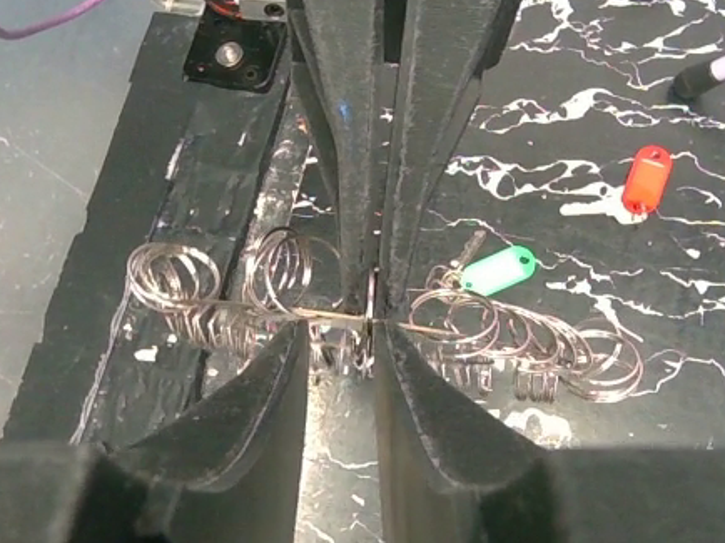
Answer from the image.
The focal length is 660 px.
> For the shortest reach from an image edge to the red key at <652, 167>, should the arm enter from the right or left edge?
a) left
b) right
b)
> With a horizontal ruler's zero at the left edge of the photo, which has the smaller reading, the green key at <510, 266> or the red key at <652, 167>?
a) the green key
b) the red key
a)
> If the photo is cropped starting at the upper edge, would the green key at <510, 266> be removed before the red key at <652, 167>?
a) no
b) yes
a)
